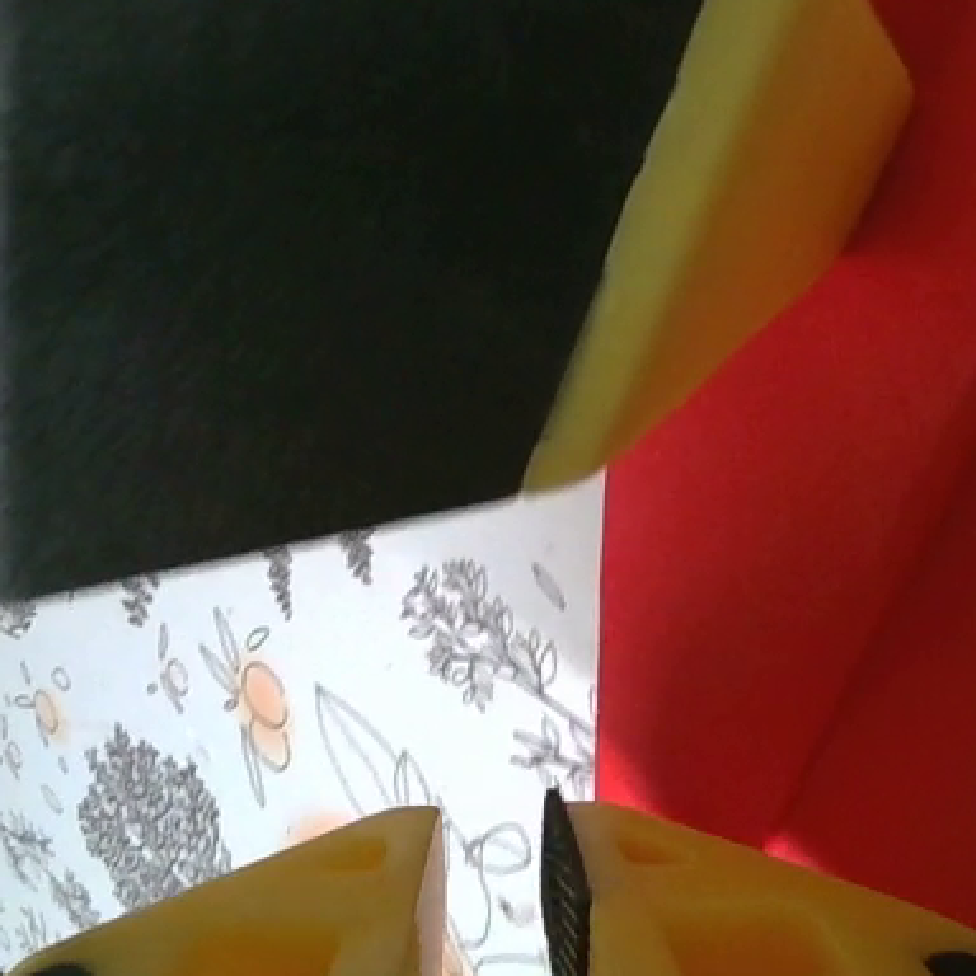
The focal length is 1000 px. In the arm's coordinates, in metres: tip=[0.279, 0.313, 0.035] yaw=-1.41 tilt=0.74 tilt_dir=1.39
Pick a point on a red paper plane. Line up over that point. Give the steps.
Red paper plane: at (967, 519)
Spot straight below the gripper: (617, 767)
Error right in the picture ≈ 0.033 m
Error up in the picture ≈ 0.033 m
Picture right, in the arm's axes = (cos(yaw), sin(yaw)) = (cos(-1.41), sin(-1.41)) = (0.160, -0.987)
Picture up, in the arm's axes = (-sin(yaw), cos(yaw)) = (0.987, 0.160)
Move = error right × picture right + error up × picture up = 0.033 × (0.160, -0.987) + 0.033 × (0.987, 0.160) = (0.038, -0.027) m
New position = tip + move = (0.279, 0.313) + (0.038, -0.027) = (0.317, 0.286) m
Distance to move = √(0.038² + (-0.027)²) = 0.047 m
Lined up before moving (within 0.02 m)? 0.047 ≥ 0.02, so no
